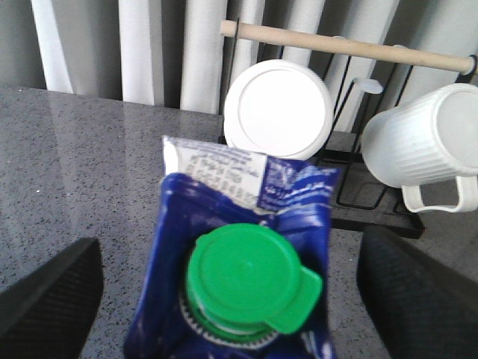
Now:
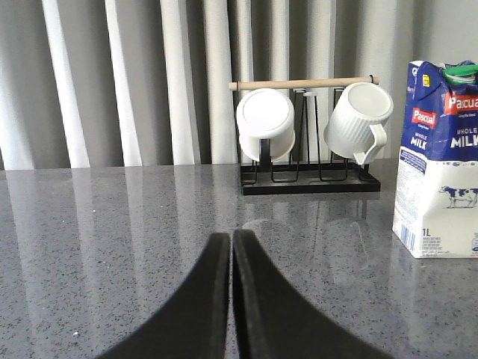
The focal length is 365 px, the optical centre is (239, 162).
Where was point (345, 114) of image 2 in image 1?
[419, 139]
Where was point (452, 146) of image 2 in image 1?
out of view
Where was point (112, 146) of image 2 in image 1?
[28, 53]
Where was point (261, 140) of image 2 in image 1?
hidden
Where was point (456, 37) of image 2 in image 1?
out of view
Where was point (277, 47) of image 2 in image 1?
out of view
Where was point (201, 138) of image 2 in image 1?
[167, 69]
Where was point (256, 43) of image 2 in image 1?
out of view
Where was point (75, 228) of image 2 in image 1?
out of view
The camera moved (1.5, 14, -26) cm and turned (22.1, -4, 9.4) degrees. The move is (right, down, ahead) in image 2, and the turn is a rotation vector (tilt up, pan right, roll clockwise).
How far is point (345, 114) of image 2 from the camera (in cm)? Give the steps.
Match in image 1: (419, 139)
Lens distortion: small
Corrected for the turn = (419, 139) rotated by (-22.1, 4, -9.4) degrees = (465, 251)
Parallax in y = 251 − 114 = 137 px
Pixels from centre = 251 − 162 = 89 px
Depth = (focal length × move down − pixels from centre × move ahead) ÷ parallax = (365 × 14 − 89 × (-26)) ÷ 137 = (5110 − (-2314)) ÷ 137 = 7424 ÷ 137 = 54.2 cm
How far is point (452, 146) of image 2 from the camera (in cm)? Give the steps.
Match in image 1: out of view, so can't triangulate
Estimated depth ≈ 34.9 cm
